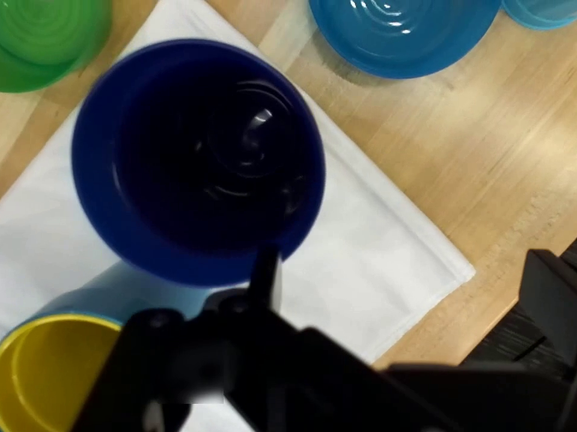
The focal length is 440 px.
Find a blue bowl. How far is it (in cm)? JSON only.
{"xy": [401, 42], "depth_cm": 31.2}
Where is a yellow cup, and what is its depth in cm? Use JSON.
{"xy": [59, 365], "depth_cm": 24.3}
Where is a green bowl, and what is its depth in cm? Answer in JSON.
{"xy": [28, 30], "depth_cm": 30.4}
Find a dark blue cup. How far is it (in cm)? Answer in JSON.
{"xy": [196, 107], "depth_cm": 26.1}
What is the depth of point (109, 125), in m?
0.164
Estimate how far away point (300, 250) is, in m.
0.354
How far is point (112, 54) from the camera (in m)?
0.311
